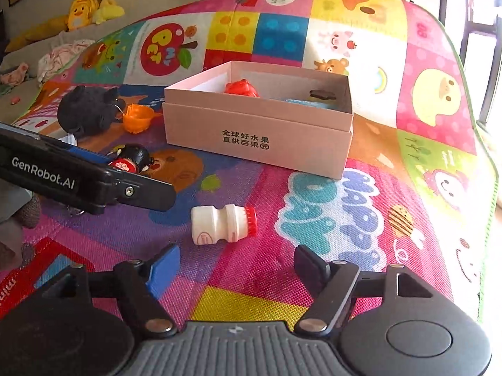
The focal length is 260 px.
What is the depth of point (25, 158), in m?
0.08
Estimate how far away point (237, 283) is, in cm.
15.3
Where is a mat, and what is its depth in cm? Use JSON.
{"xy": [425, 160], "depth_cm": 35.1}
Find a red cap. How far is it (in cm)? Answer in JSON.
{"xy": [251, 221], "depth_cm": 17.4}
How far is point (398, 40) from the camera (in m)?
0.37
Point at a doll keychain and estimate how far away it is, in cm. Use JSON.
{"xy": [131, 158], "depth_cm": 22.0}
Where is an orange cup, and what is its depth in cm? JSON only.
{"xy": [137, 118], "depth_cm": 33.0}
